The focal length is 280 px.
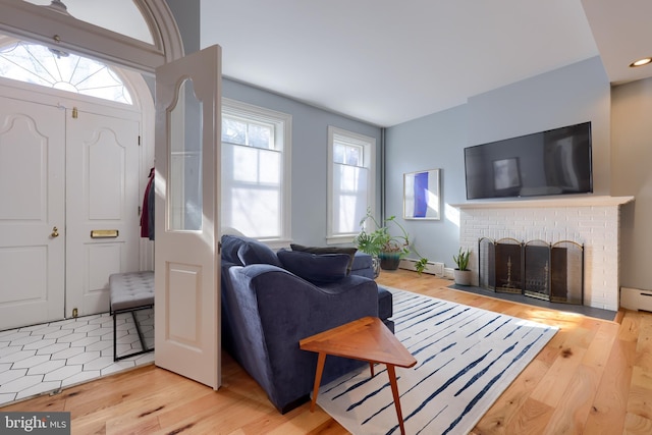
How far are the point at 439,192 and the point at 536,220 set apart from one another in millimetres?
1483

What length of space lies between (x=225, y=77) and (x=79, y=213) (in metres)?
2.24

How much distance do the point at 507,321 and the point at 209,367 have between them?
9.04 feet

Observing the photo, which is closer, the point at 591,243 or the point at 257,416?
the point at 257,416

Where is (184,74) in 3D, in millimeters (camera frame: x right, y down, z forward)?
(-897, -906, 1780)

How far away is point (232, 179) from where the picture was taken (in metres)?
3.70

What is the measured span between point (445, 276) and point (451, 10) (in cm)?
367

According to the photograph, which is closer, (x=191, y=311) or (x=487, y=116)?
(x=191, y=311)

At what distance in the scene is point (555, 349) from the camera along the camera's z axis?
219cm

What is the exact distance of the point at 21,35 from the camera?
1553 mm

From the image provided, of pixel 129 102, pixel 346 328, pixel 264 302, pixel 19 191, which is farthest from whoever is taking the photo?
pixel 129 102

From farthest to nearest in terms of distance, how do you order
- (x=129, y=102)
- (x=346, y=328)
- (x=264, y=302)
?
(x=129, y=102), (x=346, y=328), (x=264, y=302)

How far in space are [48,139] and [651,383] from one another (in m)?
5.01

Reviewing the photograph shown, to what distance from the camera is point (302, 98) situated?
4.23 meters

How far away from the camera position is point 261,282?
4.50ft

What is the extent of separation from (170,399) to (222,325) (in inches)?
24.2

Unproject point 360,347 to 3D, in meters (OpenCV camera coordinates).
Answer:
(0.17, 0.64, 1.37)

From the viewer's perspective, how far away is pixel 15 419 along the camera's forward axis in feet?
4.61

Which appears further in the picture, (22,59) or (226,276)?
(22,59)

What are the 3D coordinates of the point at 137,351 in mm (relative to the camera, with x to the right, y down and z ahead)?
(-1432, 1019, 2123)

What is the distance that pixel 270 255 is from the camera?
1789 mm

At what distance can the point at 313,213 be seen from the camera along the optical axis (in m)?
4.56

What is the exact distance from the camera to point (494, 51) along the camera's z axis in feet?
9.82
